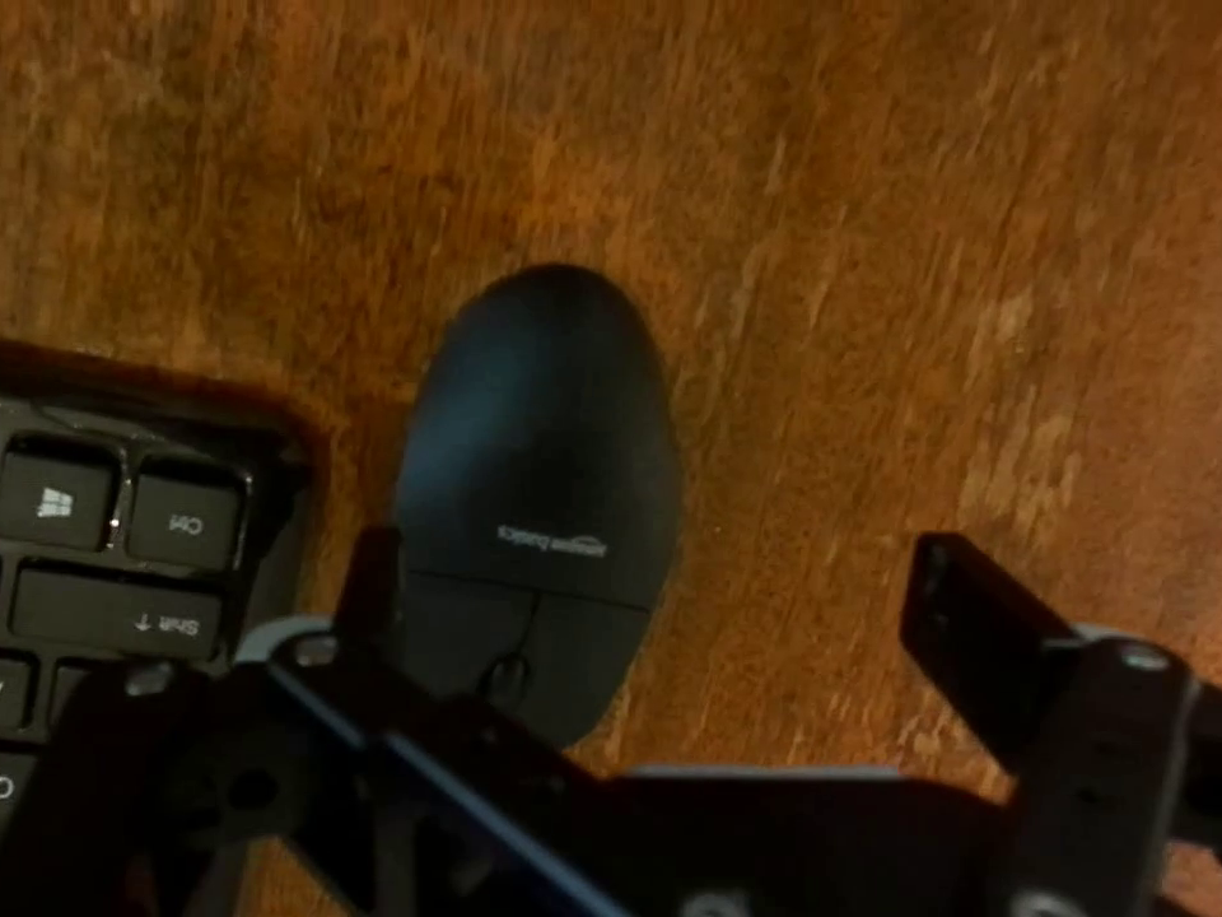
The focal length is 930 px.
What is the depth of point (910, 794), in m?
0.094
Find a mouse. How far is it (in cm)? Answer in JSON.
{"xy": [535, 504], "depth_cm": 17.9}
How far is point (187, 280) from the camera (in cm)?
18.4
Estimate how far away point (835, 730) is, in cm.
23.8
